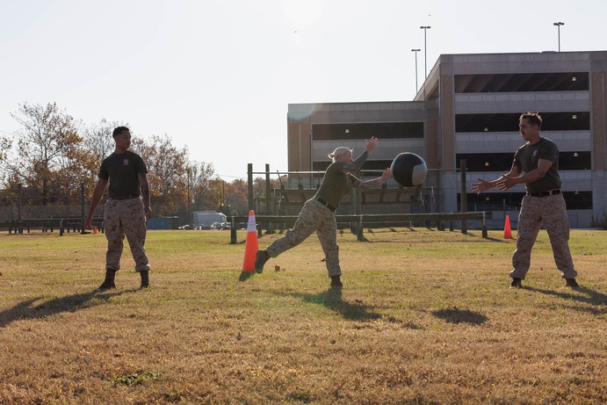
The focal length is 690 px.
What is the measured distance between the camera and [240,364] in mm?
4091

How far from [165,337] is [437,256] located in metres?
10.2

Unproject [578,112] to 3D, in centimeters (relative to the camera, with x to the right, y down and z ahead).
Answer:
(2003, -659, 5046)

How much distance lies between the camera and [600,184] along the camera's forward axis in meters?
50.1

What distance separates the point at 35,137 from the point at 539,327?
5334 cm

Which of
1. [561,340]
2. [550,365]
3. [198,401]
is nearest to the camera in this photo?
[198,401]

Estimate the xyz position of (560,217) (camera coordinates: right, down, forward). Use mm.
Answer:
(2887, 168, 7800)

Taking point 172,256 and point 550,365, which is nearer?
point 550,365

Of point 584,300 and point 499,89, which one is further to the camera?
point 499,89

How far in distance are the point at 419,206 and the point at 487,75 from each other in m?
15.3

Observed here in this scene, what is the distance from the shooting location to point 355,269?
10928mm

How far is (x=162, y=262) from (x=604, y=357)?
10.1 meters

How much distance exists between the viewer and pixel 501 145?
167ft

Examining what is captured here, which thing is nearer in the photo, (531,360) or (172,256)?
(531,360)

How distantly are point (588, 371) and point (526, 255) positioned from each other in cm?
427

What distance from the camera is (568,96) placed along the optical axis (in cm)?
5028

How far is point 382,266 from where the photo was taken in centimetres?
1151

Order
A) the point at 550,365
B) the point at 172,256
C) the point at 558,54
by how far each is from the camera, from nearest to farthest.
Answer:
the point at 550,365 → the point at 172,256 → the point at 558,54

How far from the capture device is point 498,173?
4976 centimetres

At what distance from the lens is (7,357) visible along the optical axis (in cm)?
433

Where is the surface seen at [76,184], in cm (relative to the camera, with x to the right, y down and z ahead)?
(-1724, -134, 5294)

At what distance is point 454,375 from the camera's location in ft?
12.3

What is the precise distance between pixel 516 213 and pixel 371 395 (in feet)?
155
